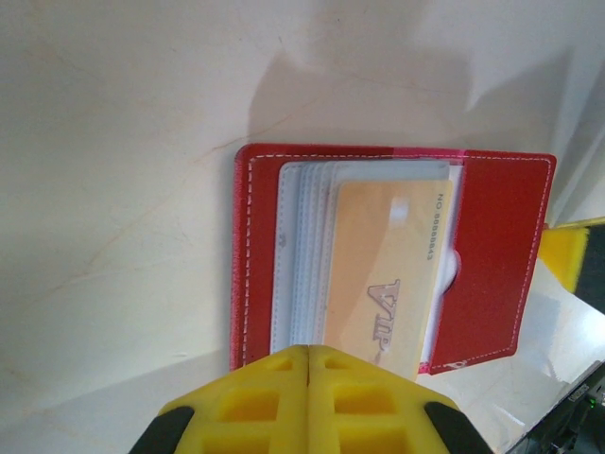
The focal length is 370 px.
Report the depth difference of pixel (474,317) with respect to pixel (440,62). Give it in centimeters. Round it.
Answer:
3
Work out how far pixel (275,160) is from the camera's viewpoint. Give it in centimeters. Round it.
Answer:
10
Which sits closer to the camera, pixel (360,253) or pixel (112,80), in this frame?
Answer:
pixel (112,80)
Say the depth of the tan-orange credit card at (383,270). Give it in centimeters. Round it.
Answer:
12
